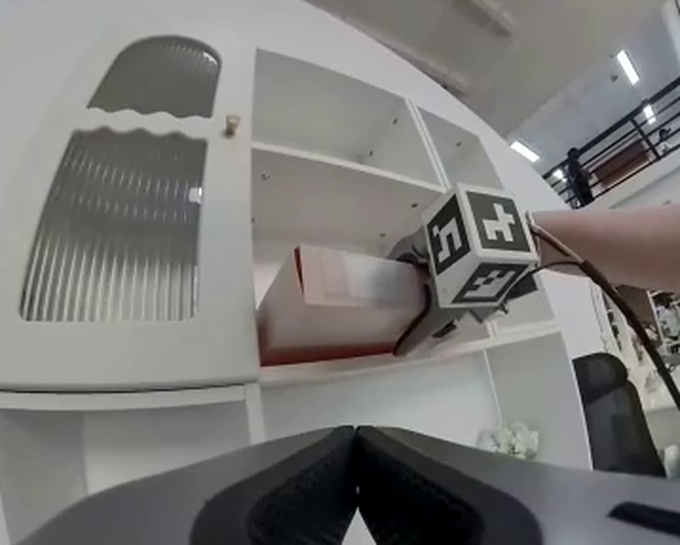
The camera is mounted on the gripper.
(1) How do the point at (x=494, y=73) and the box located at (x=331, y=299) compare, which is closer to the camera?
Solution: Closer: the box located at (x=331, y=299)
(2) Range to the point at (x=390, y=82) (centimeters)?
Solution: 116.8 cm or so.
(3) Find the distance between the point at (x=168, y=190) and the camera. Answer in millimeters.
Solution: The point at (x=168, y=190) sits about 294 mm away.
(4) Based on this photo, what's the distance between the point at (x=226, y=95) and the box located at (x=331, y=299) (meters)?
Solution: The distance is about 0.362 m.
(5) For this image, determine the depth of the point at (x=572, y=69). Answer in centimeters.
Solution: Somewhere near 334.7 cm.
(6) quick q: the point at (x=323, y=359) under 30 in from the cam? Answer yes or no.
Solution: yes
